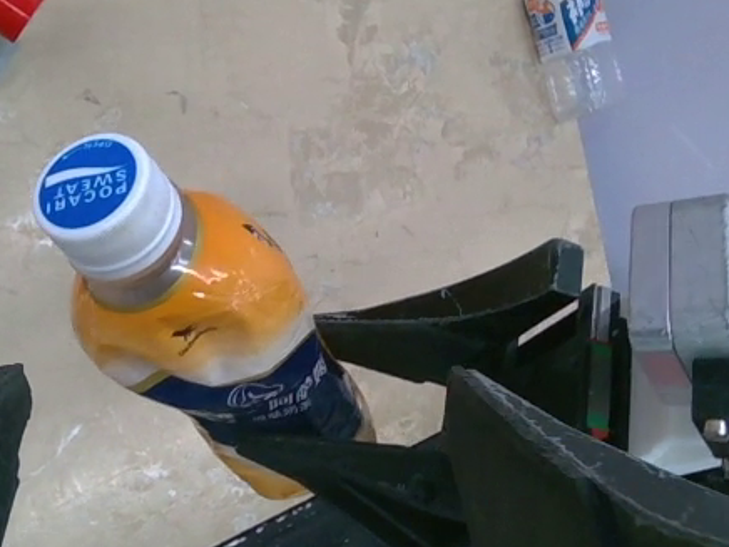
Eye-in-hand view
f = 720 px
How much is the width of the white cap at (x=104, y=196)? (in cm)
Probably around 2.8 cm.
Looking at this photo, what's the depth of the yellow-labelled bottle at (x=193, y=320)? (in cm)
18.3 cm, roughly.
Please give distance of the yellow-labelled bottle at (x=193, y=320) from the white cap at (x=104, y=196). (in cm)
About 4.2 cm.
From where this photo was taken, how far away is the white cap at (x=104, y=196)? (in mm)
About 158 mm from the camera.
